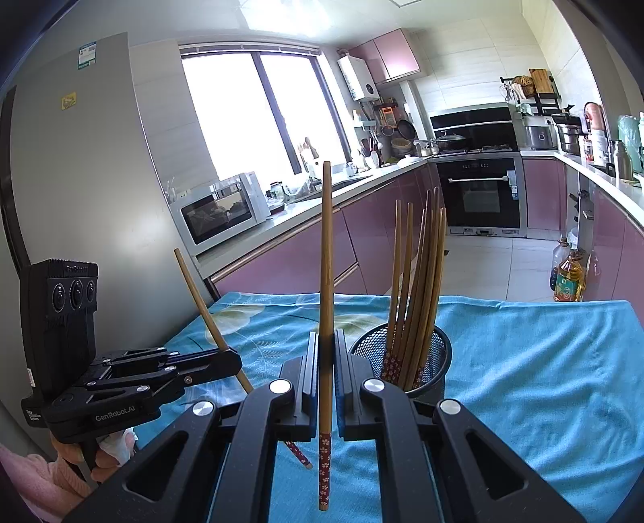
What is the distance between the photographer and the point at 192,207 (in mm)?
873

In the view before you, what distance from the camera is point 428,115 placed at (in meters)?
2.088

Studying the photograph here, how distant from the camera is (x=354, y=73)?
1821 mm

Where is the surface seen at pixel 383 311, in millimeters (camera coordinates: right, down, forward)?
(101, 54, 402)

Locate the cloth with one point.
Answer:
(543, 362)

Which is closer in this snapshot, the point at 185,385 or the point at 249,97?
the point at 185,385

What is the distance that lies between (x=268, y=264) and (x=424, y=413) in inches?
35.78

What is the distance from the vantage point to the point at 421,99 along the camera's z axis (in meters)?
2.051

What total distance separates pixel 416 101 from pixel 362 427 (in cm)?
298.8

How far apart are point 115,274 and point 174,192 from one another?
66.7cm

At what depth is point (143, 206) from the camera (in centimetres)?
51.5

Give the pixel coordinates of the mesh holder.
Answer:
[435,354]

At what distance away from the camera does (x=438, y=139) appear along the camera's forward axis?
1946 millimetres

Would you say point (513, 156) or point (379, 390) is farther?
point (513, 156)

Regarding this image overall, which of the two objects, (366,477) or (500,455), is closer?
(500,455)

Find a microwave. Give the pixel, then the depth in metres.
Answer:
[221,209], 0.956 metres

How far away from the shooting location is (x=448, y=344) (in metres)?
0.178

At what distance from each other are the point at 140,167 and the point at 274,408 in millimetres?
729

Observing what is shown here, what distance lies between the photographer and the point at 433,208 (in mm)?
206

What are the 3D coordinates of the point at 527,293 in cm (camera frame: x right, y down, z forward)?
(130.3, 9.5, 118.0)
